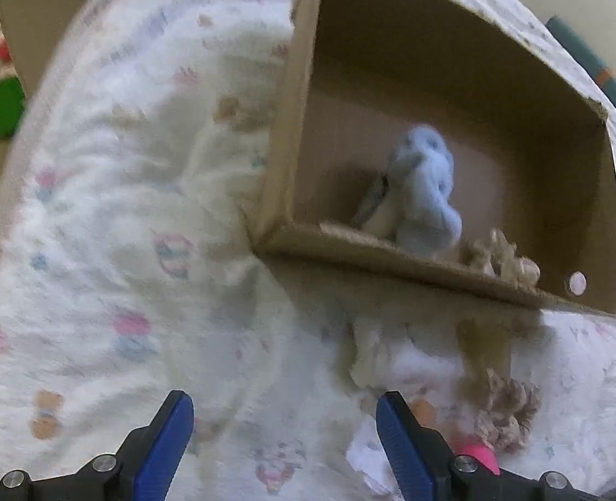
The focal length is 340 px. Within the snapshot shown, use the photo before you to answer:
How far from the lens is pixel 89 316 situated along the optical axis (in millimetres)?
153

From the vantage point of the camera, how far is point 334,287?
0.20 m

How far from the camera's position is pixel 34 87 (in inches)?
9.38

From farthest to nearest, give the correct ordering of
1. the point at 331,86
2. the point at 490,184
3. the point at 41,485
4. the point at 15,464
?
the point at 490,184 > the point at 331,86 > the point at 15,464 > the point at 41,485

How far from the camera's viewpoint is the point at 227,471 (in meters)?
0.14

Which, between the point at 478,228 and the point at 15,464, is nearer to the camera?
the point at 15,464

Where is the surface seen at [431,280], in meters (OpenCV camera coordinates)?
(0.075, 0.016, 0.196)

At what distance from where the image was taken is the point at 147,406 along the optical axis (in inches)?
5.80

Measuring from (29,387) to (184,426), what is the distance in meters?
0.11

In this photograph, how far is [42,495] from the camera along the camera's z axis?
47 mm

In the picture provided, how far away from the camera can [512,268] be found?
0.23 meters

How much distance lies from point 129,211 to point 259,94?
0.488 feet

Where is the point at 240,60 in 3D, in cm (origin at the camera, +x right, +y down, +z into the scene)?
(-5.8, -18.0, 27.5)

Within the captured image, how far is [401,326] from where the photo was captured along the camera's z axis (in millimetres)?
207

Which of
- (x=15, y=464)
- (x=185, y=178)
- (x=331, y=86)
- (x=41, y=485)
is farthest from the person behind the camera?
(x=331, y=86)

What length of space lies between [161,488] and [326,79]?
0.27m

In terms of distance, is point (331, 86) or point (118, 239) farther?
point (331, 86)

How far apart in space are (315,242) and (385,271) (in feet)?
0.23

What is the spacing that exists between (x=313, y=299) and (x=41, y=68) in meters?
0.40

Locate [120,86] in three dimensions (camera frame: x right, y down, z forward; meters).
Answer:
(-0.142, -0.137, 0.215)

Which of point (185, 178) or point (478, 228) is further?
point (478, 228)

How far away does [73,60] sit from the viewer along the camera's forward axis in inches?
8.81

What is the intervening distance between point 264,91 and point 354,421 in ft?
0.85
